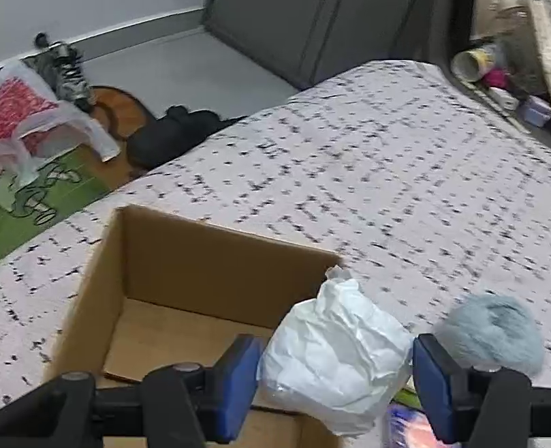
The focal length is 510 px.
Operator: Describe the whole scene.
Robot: A gripper with dark jaws holds a crumpled white wad at the edge of an open cardboard box. The box sits on a white surface with a dark speckled pattern, and a fluffy light-blue ball lies to the right. More items are at the edges, including a green piece with black markings on the left and a cluster of small things at the upper right.
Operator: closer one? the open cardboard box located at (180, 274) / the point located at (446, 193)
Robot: open cardboard box
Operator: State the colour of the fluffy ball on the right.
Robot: Light blue
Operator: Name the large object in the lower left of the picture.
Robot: An open cardboard box
